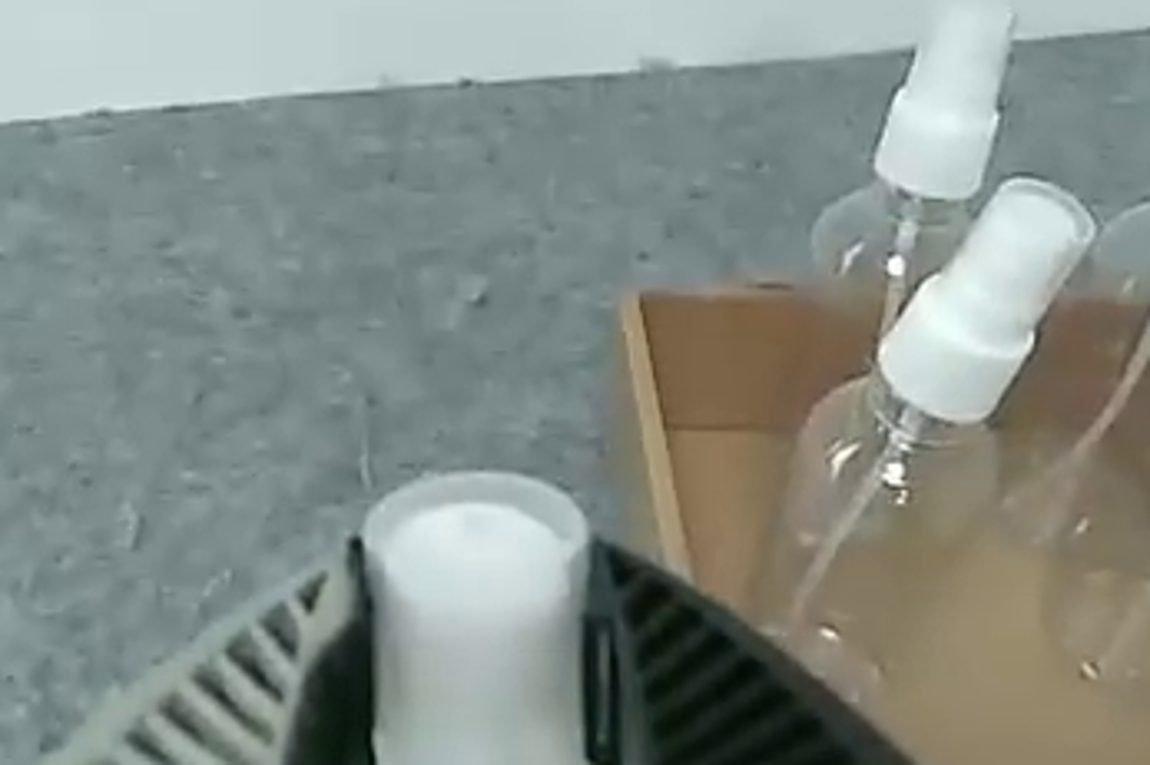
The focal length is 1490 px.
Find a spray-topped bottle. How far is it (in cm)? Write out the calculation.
Pixel: (889, 233)
Edge pixels: (837, 320), (1009, 14)
Span in pixels = √((1009 - 837)² + (320 - 14)²) = 351 px
Real span ≈ 8.0 cm
Depth = focal length · real span / span in pixels = 1490 · 8.0 / 351 = 34.0 cm
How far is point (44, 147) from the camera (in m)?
0.498
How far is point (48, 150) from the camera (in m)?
0.497
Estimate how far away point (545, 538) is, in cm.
13.5
